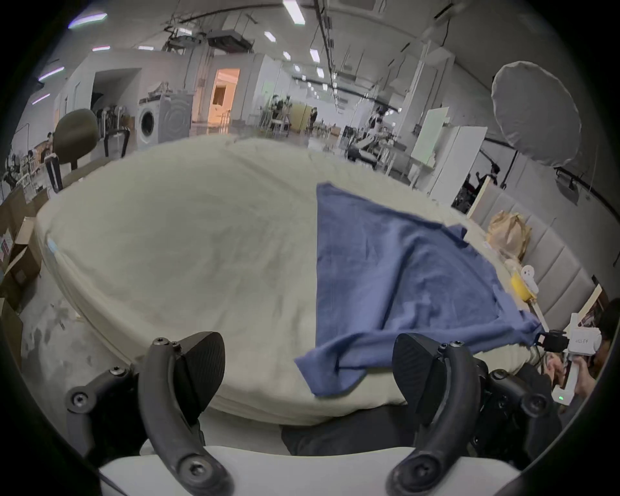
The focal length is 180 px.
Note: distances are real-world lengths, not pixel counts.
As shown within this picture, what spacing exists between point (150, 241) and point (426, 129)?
5.078m

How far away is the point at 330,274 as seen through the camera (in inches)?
9.52

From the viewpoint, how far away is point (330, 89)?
526.4 cm

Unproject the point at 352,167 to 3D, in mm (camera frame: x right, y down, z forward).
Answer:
(214, -412, 862)

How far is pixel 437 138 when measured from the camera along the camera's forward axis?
2.775 m

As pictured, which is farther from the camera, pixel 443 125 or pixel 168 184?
pixel 443 125

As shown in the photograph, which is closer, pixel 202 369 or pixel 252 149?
pixel 202 369

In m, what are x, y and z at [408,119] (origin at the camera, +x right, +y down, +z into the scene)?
(3.077, -4.036, 4.271)

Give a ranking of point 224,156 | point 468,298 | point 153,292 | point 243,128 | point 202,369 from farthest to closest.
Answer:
point 243,128 → point 224,156 → point 468,298 → point 153,292 → point 202,369

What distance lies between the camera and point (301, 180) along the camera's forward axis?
482 mm

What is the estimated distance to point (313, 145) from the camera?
4815mm

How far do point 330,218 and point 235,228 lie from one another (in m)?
0.177

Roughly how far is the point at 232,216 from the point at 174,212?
0.104 metres

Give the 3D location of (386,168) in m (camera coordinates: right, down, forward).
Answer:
(1.885, -1.980, 4.026)

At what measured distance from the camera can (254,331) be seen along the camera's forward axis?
0.530ft

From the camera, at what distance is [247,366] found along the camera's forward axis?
0.439ft

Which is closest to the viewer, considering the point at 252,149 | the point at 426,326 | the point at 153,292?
the point at 153,292

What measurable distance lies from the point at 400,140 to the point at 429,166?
2.323 m

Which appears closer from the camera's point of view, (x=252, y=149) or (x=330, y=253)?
(x=330, y=253)

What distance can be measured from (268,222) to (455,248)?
1.762ft

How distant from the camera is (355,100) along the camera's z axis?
547.4cm

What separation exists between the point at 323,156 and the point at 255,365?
3.100 feet

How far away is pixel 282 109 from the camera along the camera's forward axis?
15.736ft
